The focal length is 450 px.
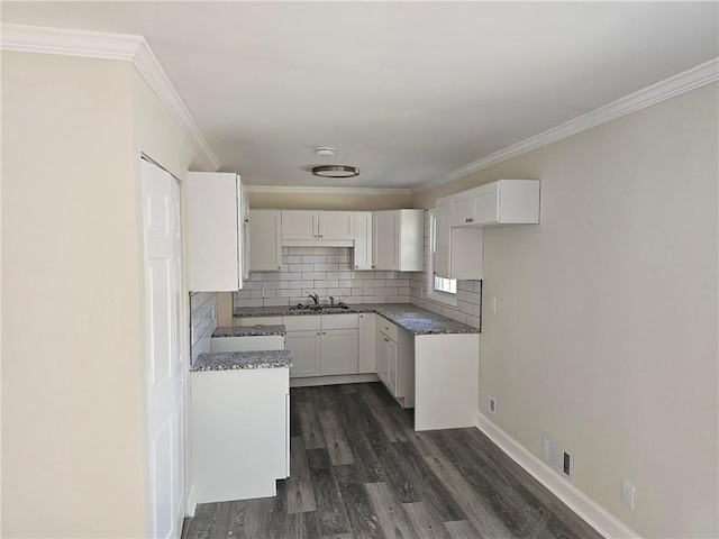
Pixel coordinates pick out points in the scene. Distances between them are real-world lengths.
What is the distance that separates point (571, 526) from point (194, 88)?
3059mm

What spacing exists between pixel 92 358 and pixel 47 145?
0.77 meters

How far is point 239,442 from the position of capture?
9.45 ft

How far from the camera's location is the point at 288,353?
321 cm

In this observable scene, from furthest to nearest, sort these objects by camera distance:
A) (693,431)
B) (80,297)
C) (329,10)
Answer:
(693,431) > (80,297) > (329,10)

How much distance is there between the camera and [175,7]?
1.37 metres

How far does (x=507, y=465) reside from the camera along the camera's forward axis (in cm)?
333

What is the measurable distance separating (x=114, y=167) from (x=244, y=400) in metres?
1.72

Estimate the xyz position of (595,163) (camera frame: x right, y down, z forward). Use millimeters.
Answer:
(1333, -598, 2561)

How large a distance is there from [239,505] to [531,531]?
1.74m

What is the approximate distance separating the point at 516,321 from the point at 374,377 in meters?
2.48

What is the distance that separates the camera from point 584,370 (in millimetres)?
2664

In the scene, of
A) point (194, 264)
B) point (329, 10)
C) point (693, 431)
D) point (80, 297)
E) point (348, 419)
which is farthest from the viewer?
point (348, 419)

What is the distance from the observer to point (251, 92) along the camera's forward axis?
7.07ft

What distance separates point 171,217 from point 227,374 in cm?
110

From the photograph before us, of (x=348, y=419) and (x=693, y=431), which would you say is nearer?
(x=693, y=431)

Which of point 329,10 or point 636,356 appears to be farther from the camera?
point 636,356

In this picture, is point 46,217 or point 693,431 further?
point 693,431

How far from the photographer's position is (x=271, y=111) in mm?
2451

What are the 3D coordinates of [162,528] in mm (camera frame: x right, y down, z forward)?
(-884, 1161, 2037)

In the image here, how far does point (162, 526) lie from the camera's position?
6.68 ft

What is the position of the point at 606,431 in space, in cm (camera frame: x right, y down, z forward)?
(136, 89, 250)

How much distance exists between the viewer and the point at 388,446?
3.69 m
